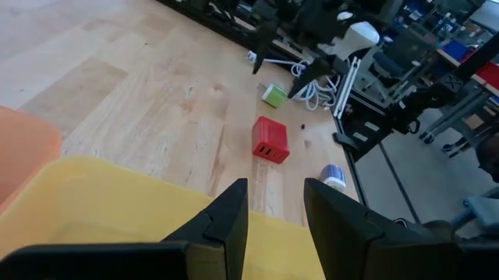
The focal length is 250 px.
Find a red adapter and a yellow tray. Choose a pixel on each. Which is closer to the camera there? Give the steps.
Red adapter: pixel (269, 138), depth ≈ 33.4 cm
Yellow tray: pixel (89, 202), depth ≈ 17.3 cm
Compare the depths: 17.3 < 33.4
Closer: yellow tray
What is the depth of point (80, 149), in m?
0.228
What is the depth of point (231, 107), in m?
0.389
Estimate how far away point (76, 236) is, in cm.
18.2
